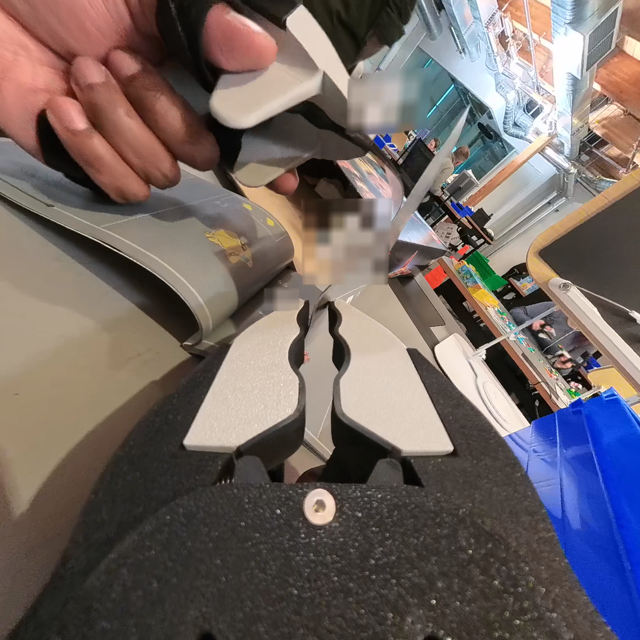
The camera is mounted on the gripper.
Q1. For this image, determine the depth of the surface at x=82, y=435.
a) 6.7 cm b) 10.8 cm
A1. b

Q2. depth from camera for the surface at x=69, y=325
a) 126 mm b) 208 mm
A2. a

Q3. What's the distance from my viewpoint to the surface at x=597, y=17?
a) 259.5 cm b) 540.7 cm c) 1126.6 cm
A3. a

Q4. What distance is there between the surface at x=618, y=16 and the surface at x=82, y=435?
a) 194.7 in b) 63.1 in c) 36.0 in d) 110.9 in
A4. a

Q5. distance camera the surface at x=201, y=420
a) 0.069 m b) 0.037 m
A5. a

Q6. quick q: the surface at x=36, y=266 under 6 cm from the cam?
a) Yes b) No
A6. b

